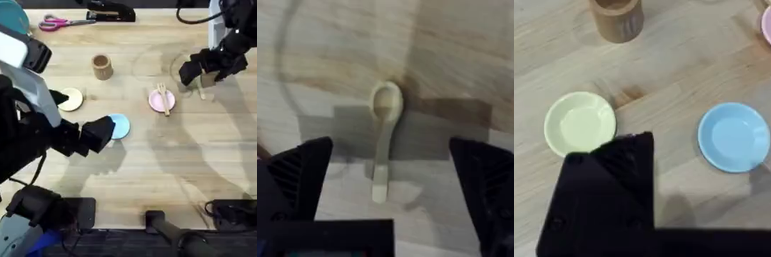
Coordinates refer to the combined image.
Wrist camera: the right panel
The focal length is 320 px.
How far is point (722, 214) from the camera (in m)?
0.338
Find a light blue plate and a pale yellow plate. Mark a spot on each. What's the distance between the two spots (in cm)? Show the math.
Light blue plate: at (733, 135), depth: about 35.8 cm
Pale yellow plate: at (580, 123), depth: about 36.3 cm
Offset across the image: about 17.3 cm
Depth offset = 36.3 - 35.8 = 0.5 cm
Straight-line distance = sqrt(offset across the image^2 + depth offset^2) = sqrt(17.3^2 + 0.5^2) = 17.3 cm
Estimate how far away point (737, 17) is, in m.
0.406
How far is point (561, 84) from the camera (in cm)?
38.2
